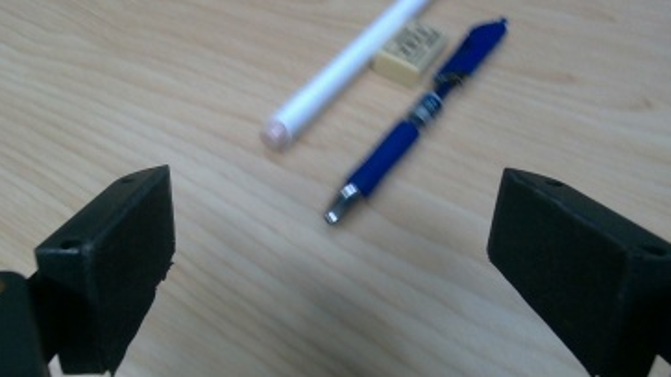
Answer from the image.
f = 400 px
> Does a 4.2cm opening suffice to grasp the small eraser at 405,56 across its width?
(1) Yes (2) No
1
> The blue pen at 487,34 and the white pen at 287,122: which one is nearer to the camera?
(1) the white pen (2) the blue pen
1
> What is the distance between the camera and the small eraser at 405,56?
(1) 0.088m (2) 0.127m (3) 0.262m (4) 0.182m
4
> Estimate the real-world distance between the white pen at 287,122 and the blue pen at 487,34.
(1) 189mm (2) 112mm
2
